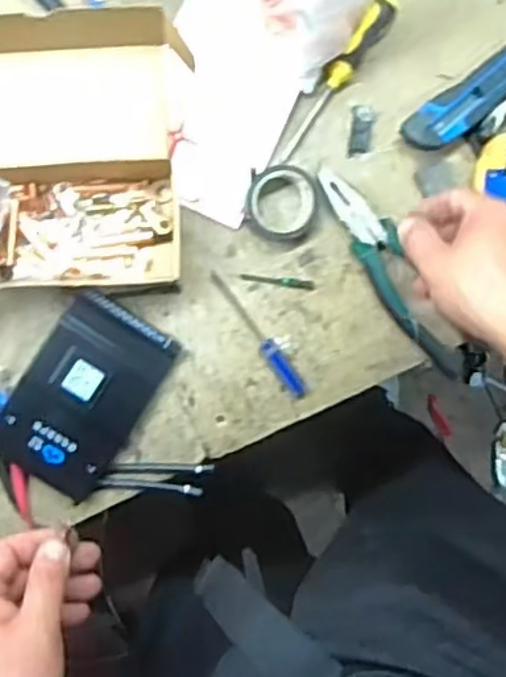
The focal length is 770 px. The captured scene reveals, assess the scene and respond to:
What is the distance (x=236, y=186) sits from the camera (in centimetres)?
65.1

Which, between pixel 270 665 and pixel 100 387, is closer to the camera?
pixel 270 665

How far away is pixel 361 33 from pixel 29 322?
0.376m

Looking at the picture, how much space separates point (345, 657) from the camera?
17.25 inches

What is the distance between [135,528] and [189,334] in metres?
0.815

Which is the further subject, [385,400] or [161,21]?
[385,400]

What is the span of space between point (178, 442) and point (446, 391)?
2.749ft

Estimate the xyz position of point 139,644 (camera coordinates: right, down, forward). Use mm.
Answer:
(-198, 520, 1348)

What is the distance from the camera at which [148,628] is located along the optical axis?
135.9 centimetres

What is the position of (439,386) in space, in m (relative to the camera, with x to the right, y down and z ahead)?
(0.325, 0.081, 1.406)

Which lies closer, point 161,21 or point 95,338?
point 161,21

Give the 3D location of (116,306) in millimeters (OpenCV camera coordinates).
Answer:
(-116, -27, 641)

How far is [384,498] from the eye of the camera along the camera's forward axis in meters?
0.881

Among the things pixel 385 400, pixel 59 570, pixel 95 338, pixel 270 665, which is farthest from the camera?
pixel 385 400

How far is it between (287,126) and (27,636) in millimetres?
436

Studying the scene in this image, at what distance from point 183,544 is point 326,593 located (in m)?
0.910

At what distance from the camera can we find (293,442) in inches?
53.74

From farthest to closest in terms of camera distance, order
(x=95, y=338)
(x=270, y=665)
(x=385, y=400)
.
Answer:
1. (x=385, y=400)
2. (x=95, y=338)
3. (x=270, y=665)

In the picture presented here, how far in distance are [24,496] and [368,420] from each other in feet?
2.511

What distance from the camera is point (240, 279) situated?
0.664m

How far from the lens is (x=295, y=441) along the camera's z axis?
1.364 metres

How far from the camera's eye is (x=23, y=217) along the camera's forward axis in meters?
0.635

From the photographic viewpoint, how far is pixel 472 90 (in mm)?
645
